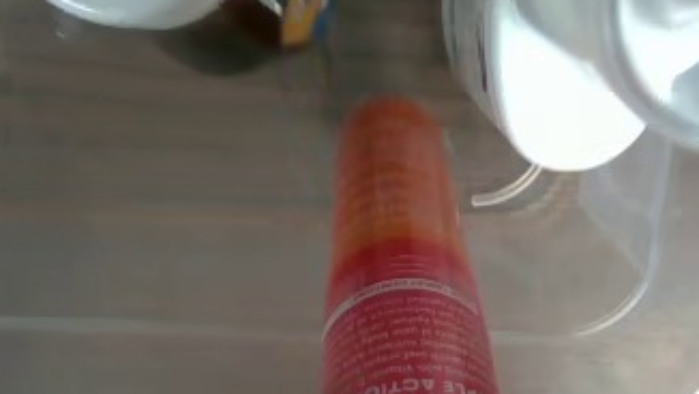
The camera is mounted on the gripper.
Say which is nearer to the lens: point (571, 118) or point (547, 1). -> Point (547, 1).
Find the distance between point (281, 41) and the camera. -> 0.15 m.
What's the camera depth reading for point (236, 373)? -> 0.24 m.
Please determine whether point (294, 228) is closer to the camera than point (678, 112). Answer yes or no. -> No.
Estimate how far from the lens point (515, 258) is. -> 0.22 m.
